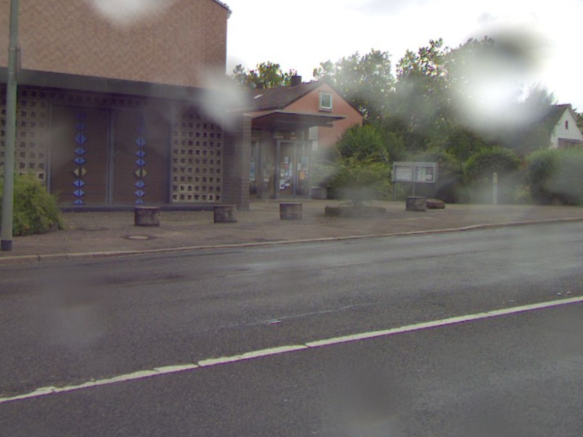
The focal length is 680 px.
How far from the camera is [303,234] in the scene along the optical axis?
14.9 m

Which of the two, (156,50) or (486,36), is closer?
(156,50)

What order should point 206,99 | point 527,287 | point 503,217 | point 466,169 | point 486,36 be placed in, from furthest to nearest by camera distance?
point 486,36, point 466,169, point 206,99, point 503,217, point 527,287

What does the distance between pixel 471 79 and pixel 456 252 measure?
62043 mm

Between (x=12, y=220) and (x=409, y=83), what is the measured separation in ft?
147

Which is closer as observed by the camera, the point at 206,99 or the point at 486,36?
the point at 206,99

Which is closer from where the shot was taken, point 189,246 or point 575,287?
point 575,287

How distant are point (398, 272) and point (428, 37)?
68448 mm

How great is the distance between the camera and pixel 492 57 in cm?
6884

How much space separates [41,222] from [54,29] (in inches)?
488

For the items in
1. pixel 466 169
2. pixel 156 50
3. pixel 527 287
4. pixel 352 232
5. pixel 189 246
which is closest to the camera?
pixel 527 287

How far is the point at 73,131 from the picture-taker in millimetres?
20640

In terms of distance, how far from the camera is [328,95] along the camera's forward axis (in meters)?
58.2

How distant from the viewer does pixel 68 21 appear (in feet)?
78.0

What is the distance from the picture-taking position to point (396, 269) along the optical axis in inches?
376

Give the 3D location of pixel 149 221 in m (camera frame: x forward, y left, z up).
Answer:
(15.34, 3.24, -0.09)

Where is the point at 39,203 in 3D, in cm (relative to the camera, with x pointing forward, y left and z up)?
(1378, 532, 27)

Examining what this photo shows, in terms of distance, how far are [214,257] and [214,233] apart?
3.18m

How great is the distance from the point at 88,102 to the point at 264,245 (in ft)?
35.4

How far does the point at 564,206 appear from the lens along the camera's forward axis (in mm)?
23557

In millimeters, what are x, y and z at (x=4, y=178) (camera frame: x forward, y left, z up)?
(10999, 4880, 634)

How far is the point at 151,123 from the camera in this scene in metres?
22.6

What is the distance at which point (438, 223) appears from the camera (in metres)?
17.8
